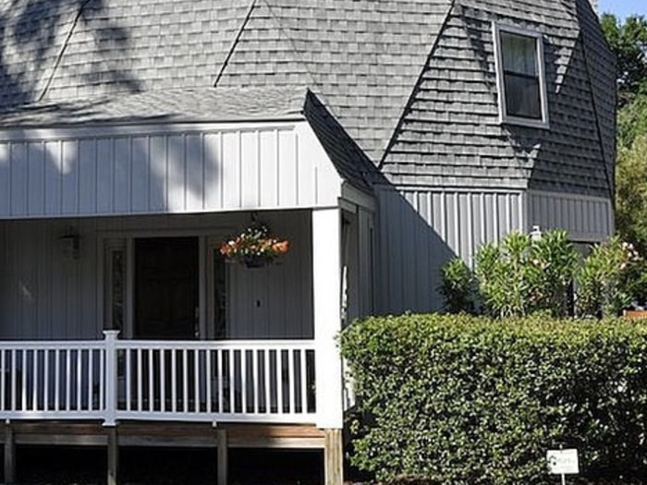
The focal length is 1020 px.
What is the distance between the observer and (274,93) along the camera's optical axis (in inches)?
523

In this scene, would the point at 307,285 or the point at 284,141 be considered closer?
the point at 284,141

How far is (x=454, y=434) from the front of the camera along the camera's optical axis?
9631mm

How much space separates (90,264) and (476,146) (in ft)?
18.6

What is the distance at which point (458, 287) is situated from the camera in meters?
13.7

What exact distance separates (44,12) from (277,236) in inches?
200

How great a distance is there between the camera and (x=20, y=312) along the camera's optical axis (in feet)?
47.3

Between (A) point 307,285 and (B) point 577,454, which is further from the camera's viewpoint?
(A) point 307,285

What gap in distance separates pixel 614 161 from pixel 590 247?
99.1 inches

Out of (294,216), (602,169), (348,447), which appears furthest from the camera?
(602,169)

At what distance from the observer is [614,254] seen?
1311 cm

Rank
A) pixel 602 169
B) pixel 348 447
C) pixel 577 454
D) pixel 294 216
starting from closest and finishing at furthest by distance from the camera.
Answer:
pixel 577 454 < pixel 348 447 < pixel 294 216 < pixel 602 169

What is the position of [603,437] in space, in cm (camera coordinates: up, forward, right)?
(-182, 978, 262)

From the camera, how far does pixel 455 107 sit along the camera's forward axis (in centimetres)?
1439

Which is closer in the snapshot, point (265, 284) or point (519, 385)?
point (519, 385)

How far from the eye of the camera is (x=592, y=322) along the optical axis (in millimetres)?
10084

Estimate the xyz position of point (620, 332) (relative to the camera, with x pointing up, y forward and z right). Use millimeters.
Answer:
(-835, 9732, 2786)

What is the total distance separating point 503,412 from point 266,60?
640 centimetres

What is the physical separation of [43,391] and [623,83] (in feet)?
203

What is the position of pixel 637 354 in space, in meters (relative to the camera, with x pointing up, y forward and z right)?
(-1.04, 9.71, 2.93)

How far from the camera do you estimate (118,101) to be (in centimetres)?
1285

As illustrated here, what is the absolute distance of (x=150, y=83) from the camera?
548 inches

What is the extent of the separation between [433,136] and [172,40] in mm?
3882
